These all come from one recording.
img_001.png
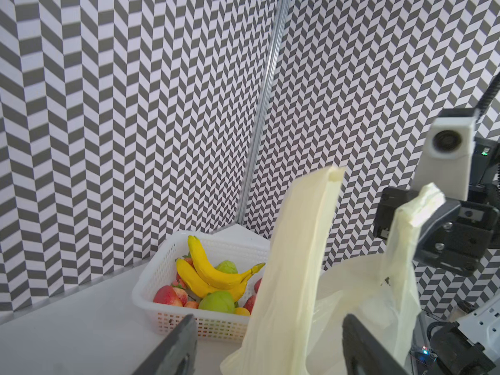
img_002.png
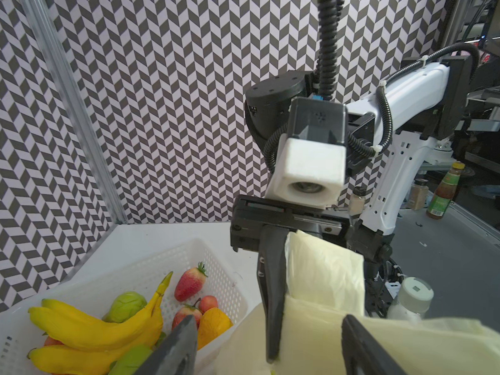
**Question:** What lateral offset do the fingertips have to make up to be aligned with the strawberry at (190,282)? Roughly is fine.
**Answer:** left 16 cm

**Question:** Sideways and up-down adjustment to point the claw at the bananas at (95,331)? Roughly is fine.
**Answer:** left 27 cm / down 23 cm

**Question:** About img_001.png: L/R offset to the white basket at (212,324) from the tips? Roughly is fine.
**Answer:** left 10 cm

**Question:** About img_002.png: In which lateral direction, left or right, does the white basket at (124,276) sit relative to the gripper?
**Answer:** left

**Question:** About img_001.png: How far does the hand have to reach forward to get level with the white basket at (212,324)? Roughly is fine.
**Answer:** approx. 20 cm

